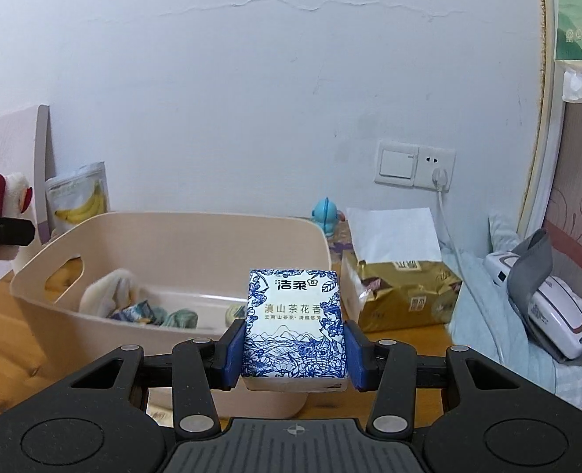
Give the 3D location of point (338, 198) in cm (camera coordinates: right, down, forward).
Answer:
(10.2, -8.2, 69.5)

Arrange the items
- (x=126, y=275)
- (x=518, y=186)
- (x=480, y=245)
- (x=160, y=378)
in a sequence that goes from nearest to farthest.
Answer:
(x=160, y=378) < (x=126, y=275) < (x=518, y=186) < (x=480, y=245)

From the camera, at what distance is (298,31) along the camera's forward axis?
55.6cm

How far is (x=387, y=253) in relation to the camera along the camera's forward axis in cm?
40.2

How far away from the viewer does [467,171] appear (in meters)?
0.649

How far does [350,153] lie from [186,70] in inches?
15.08

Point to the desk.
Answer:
(13, 348)

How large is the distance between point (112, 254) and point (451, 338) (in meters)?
0.459

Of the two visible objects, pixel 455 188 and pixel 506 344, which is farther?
pixel 455 188

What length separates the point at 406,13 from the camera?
1.710 feet

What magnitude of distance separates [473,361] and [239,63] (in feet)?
2.154

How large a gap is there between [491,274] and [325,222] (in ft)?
1.048

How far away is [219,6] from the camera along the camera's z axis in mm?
537

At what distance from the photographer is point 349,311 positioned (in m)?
0.396

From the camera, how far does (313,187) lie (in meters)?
0.689

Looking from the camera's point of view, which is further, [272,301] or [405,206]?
[405,206]

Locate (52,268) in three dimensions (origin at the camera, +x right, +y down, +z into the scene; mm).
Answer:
(-267, 32, 297)

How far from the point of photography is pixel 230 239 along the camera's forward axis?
39.3 centimetres
